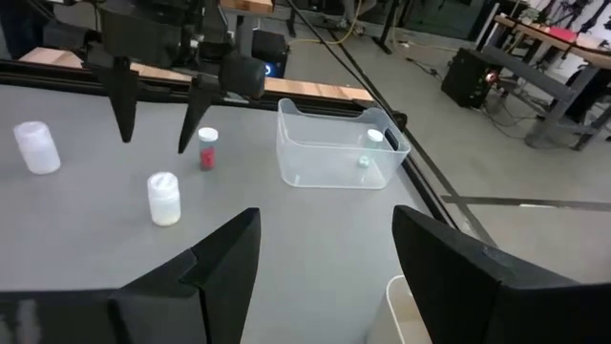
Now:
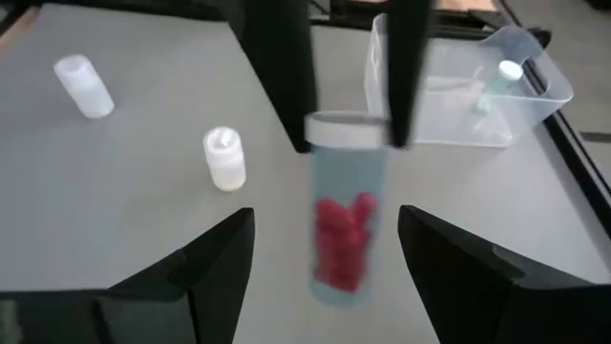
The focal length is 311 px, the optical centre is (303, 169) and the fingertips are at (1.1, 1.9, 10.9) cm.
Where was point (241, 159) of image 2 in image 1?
[178, 196]
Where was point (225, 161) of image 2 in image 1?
[166, 196]
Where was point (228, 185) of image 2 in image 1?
[166, 220]
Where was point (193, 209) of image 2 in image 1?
[134, 240]
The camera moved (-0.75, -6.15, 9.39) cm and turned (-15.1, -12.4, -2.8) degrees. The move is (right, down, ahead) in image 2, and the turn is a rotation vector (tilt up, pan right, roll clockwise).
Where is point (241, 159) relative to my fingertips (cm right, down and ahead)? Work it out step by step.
Match in image 1: (178, 196)
Lens distortion: small
Corrected for the turn = (178, 196) rotated by (15.1, 12.4, 2.8) degrees = (251, 110)
Shift in y = 110 − 159 = -49 px
Pixels from centre = 110 − 169 = -59 px
Depth = (focal length × move down − pixels from centre × move ahead) / shift = (311 × (-6.15) − (-59) × 9.39) / (-49) = (-1912.65 − (-554.01)) / (-49) = -1358.64 / (-49) = 27.7 cm
Right of the camera = (x − centre x) × depth / focal length = (241 − 303) × 27.7 / 311 = -5.5 cm
Down from the camera = (y − centre y) × depth / focal length = (159 − 169) × 27.7 / 311 = -0.9 cm
Offset = (right, down, depth) − fingertips = (-5.5, -0.9, 27.7) − (1.1, 1.9, 10.9) = (-6.6, -2.8, 16.8) cm
If I closed now, would that point be between the fingertips? no
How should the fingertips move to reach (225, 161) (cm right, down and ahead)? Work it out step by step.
Match in image 1: (166, 196)
Lens distortion: small
Corrected for the turn = (166, 196) rotated by (15.1, 12.4, 2.8) degrees = (240, 109)
Shift in y = 109 − 161 = -52 px
Pixels from centre = 109 − 169 = -60 px
Depth = (focal length × move down − pixels from centre × move ahead) / shift = (311 × (-6.15) − (-60) × 9.39) / (-52) = (-1912.65 − (-563.4)) / (-52) = -1349.25 / (-52) = 25.9 cm
Right of the camera = (x − centre x) × depth / focal length = (225 − 303) × 25.9 / 311 = -6.5 cm
Down from the camera = (y − centre y) × depth / focal length = (161 − 169) × 25.9 / 311 = -0.7 cm
Offset = (right, down, depth) − fingertips = (-6.5, -0.7, 25.9) − (1.1, 1.9, 10.9) = (-7.6, -2.6, 15.0) cm
If I closed now, would that point be between the fingertips? no
